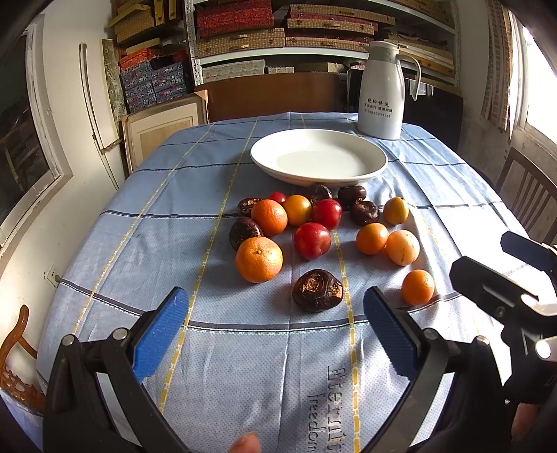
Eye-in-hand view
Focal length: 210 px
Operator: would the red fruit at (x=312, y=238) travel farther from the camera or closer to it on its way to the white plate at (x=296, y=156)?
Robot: farther
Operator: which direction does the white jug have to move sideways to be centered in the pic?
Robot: left
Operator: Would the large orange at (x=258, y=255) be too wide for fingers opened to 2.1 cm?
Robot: yes
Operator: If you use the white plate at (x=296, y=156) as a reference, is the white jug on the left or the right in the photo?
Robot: right
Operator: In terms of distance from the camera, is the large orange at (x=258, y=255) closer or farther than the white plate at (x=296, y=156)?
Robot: closer
